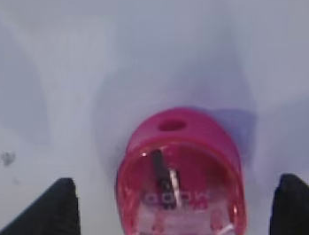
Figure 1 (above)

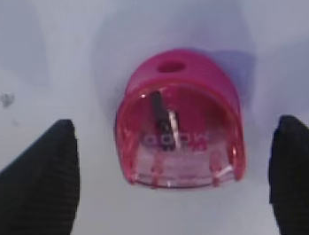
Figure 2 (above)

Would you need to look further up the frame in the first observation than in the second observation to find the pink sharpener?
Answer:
No
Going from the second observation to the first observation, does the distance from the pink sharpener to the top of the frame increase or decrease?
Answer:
Increase
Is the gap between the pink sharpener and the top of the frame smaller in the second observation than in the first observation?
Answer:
Yes
